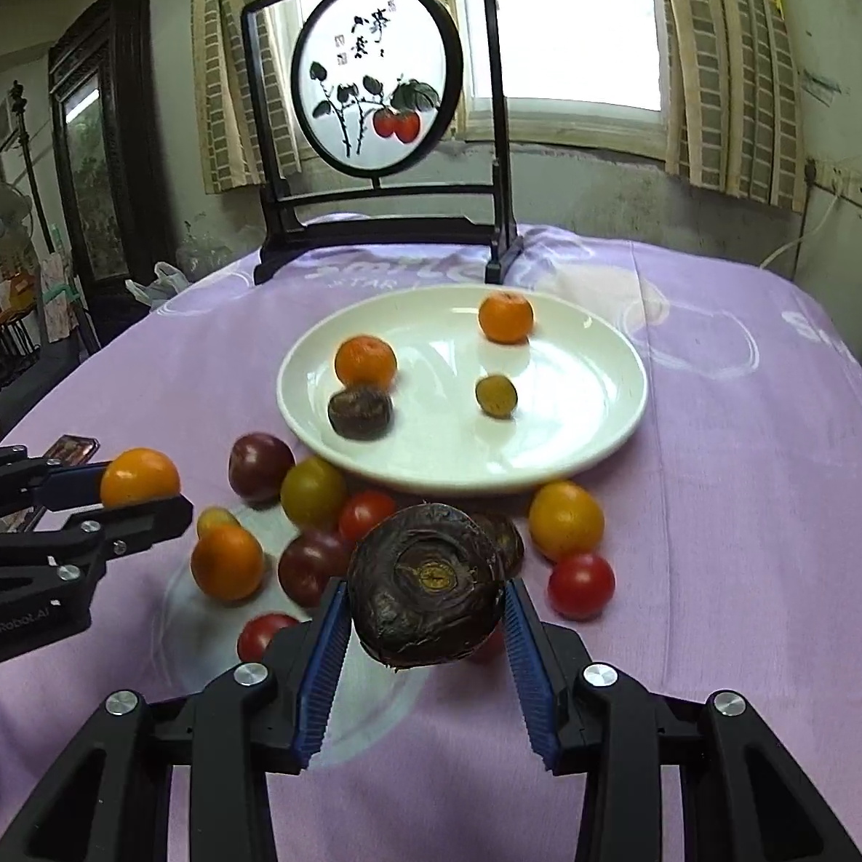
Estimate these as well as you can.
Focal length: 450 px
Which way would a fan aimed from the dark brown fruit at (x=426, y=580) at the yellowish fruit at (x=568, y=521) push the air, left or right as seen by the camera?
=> right
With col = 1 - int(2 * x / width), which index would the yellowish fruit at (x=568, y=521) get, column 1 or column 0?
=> column 0
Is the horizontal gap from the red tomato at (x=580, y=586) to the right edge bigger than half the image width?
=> no
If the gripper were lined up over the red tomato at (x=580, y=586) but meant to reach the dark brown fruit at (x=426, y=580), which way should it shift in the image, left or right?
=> left
